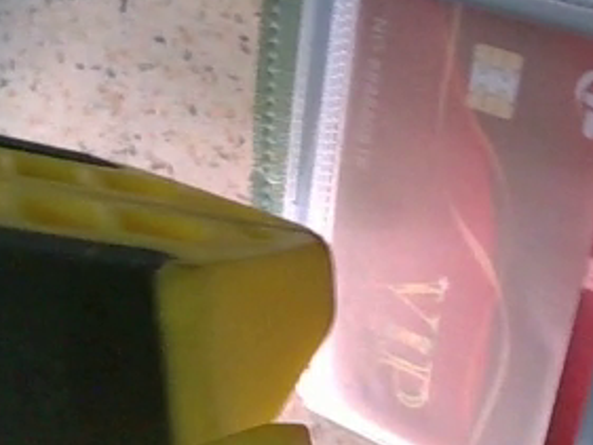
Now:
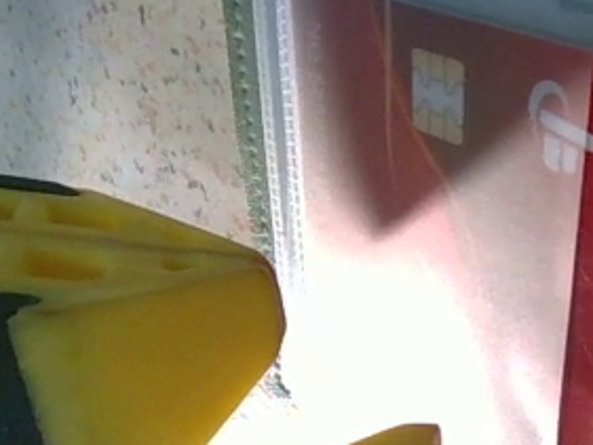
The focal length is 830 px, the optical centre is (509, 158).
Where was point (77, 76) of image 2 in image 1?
[15, 59]
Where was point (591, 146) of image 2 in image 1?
out of view
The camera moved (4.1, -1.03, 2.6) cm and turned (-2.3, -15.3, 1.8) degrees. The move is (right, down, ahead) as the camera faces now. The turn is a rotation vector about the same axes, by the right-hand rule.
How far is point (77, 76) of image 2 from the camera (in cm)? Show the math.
In image 1: (15, 59)
Lens distortion: too large to triangulate
Depth ≈ 20.3 cm
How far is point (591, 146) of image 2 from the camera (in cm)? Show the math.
In image 1: out of view, so can't triangulate
Depth ≈ 8.9 cm
